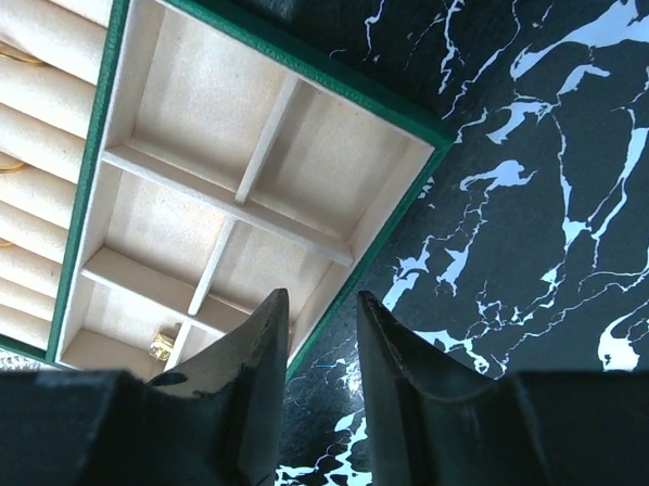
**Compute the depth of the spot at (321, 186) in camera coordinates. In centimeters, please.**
14.1 cm

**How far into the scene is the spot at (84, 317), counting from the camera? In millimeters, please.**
175 mm

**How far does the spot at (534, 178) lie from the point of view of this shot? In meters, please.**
0.140 m

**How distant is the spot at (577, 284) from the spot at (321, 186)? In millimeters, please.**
106 mm

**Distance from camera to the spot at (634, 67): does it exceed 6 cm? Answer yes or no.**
yes

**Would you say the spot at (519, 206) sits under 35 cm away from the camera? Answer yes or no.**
yes

